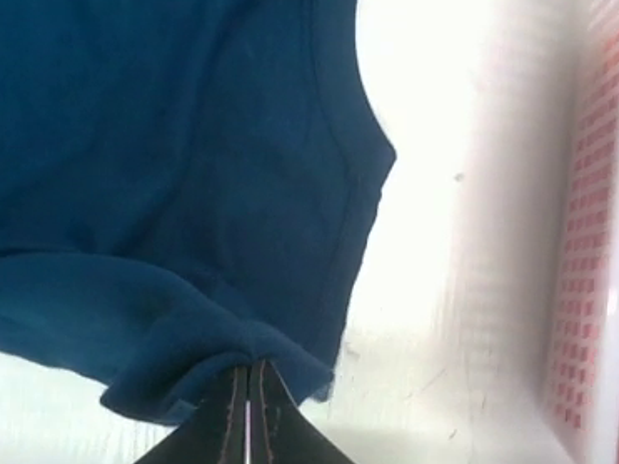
**Question:** Which of these is closer to the viewer: pixel (519,24) or pixel (69,451)? Reply in plain English.
**Answer:** Pixel (69,451) is in front.

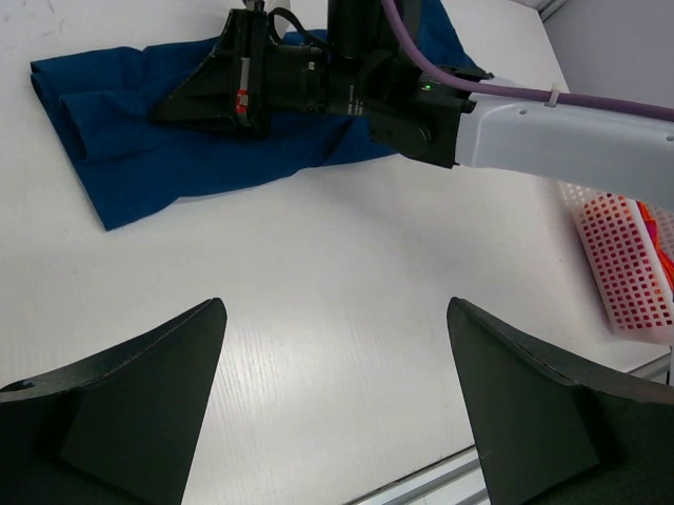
**Question:** Which of these is closer to the viewer: pixel (96,124) or pixel (163,417)? Reply in plain English.
**Answer:** Pixel (163,417) is in front.

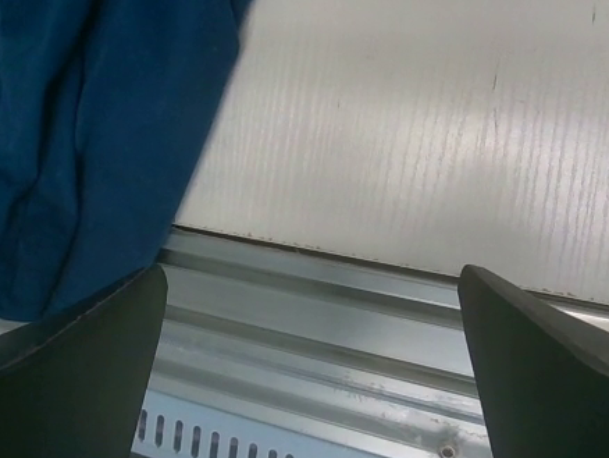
**Question:** Which of these is closer to the viewer: pixel (492,352) or pixel (522,128)? Reply in plain English.
**Answer:** Pixel (492,352) is in front.

